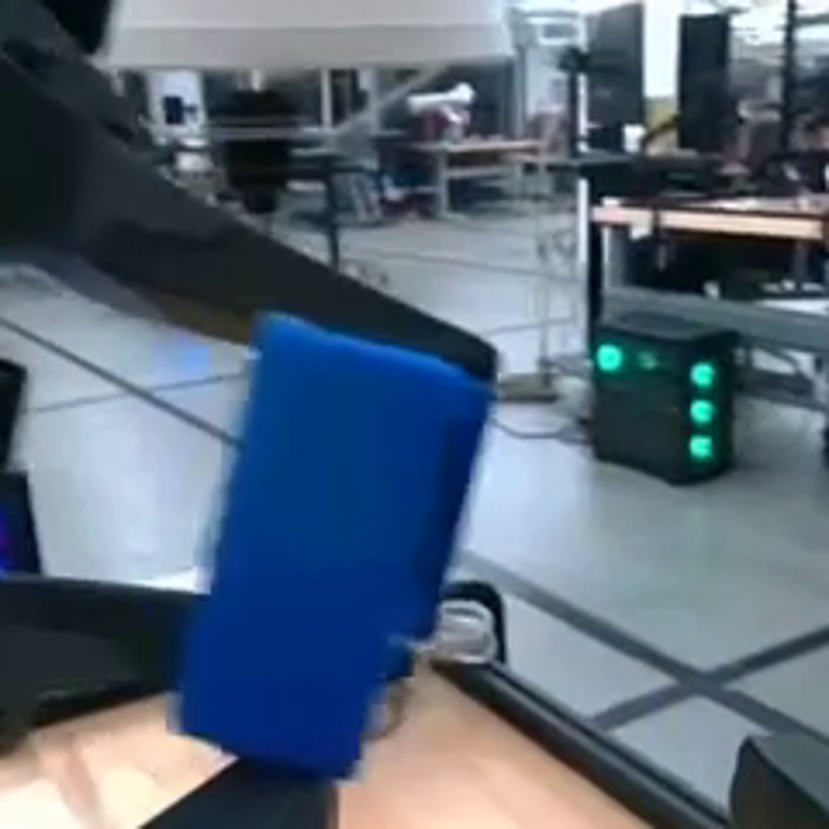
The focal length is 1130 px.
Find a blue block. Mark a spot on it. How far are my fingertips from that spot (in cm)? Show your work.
Where the fingertips would meet: pixel (546, 763), depth ≈ 10.9 cm
Blue block: pixel (333, 550), depth ≈ 9.6 cm
Forward = object depth - fingertip depth = 9.6 - 10.9 = -1.3 cm
Right of the fingertips ≈ -1.9 cm
Down from the fingertips ≈ -2.0 cm
Total distance = √(forward² + right² + down²) = √((-1.3)² + (-1.9)² + (-2.0)²) = 3.0 cm
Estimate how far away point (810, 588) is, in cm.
288.7
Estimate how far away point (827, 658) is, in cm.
253.8
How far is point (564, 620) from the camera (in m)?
2.82
